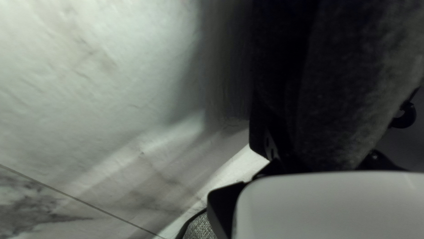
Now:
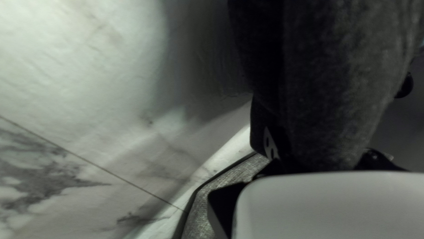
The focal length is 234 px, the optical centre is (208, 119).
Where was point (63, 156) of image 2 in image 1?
[38, 190]
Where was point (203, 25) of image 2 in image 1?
[206, 53]
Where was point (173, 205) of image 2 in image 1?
[161, 237]
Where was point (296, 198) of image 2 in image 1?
on the gripper
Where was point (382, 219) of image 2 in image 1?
on the gripper
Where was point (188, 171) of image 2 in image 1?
[180, 201]
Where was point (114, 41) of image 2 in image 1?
[106, 68]
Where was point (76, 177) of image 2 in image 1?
[52, 212]
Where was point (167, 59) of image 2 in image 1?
[165, 87]
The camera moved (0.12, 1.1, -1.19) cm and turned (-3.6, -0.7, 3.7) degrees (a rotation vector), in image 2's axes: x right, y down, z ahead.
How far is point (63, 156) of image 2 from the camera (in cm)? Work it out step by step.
Match in image 1: (38, 190)
Lens distortion: small
Corrected for the turn = (38, 190) rotated by (3.6, 0.7, -3.7) degrees = (50, 184)
Parallax in y = 184 − 156 = 28 px
Pixels from centre = 184 − 119 = 65 px
Depth = (focal length × move down − pixels from centre × move ahead) / parallax = (234 × 1.1 − 65 × (-1.19)) / 28 = (257.4 − (-77.35)) / 28 = 334.75 / 28 = 12.0 cm
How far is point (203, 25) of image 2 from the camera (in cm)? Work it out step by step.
Match in image 1: (206, 53)
Lens distortion: small
Corrected for the turn = (206, 53) rotated by (3.6, 0.7, -3.7) degrees = (204, 37)
Parallax in y = 37 − 25 = 12 px
Pixels from centre = 37 − 119 = -82 px
Depth = (focal length × move down − pixels from centre × move ahead) / parallax = (234 × 1.1 − (-82) × (-1.19)) / 12 = (257.4 − 97.58) / 12 = 159.82 / 12 = 13.3 cm
